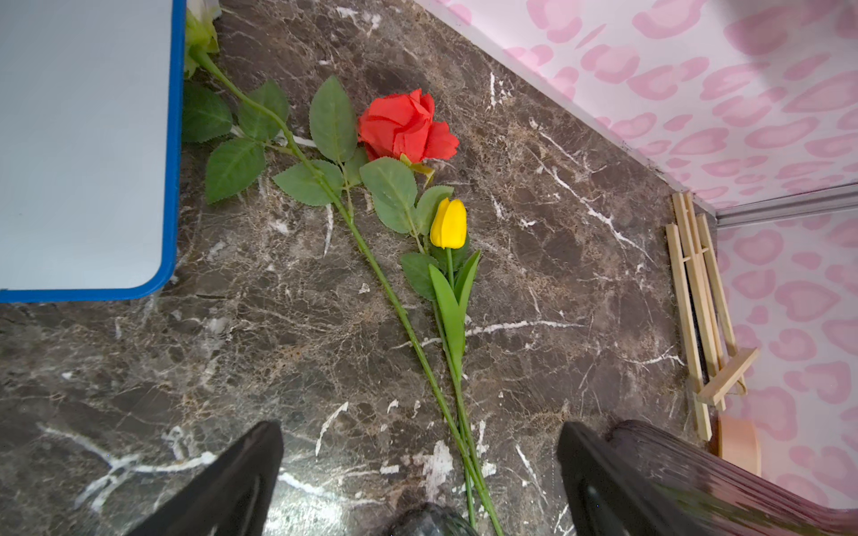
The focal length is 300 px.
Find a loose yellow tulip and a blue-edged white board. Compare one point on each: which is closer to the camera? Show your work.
Loose yellow tulip: pixel (449, 223), depth: about 27.6 cm
Blue-edged white board: pixel (84, 139), depth: about 16.3 cm
Comparison: 16.3 < 27.6
Closer: blue-edged white board
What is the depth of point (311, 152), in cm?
25.6
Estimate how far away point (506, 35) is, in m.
0.378
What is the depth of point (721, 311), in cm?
59.2
